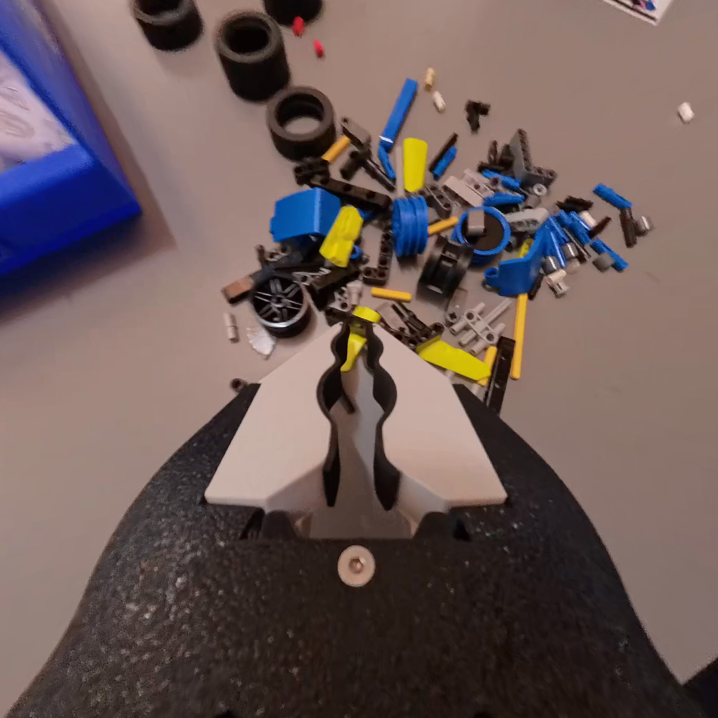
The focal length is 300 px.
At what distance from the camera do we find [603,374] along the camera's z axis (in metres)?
0.171

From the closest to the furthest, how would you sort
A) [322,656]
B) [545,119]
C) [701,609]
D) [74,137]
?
[322,656], [74,137], [701,609], [545,119]

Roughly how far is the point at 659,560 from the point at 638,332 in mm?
120

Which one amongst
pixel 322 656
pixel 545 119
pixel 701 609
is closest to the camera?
pixel 322 656

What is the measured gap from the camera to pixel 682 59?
0.705ft

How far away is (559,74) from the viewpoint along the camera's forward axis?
211 millimetres

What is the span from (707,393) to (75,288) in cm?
36.8

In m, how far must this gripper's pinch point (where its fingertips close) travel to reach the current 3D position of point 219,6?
0.270

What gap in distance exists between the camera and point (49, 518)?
6.06 inches

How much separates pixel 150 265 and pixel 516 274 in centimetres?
21.2

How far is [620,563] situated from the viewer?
0.152 metres

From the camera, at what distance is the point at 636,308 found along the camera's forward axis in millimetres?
179

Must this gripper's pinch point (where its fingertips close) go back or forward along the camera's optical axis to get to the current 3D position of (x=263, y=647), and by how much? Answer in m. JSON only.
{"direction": "back", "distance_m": 0.111}

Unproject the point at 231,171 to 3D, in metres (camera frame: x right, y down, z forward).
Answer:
(-0.082, -0.121, 0.194)

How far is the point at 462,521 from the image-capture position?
0.061 metres

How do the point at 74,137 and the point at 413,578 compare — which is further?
the point at 74,137

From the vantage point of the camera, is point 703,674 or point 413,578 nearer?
point 413,578

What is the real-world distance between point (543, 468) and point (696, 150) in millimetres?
277

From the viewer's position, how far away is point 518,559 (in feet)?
0.178

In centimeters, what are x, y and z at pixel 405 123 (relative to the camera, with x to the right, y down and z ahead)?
(3.2, -15.8, 20.3)

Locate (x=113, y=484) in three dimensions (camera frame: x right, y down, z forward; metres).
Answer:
(-0.128, 0.066, 0.158)

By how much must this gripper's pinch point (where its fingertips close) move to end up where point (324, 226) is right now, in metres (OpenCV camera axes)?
(-0.019, -0.057, 0.011)

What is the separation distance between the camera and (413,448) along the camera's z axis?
0.248 feet

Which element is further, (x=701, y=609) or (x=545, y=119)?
(x=545, y=119)

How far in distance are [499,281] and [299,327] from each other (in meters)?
0.116

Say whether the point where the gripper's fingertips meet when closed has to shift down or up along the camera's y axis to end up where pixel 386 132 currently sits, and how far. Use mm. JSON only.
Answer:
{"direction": "up", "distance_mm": 130}

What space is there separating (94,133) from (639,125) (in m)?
0.336
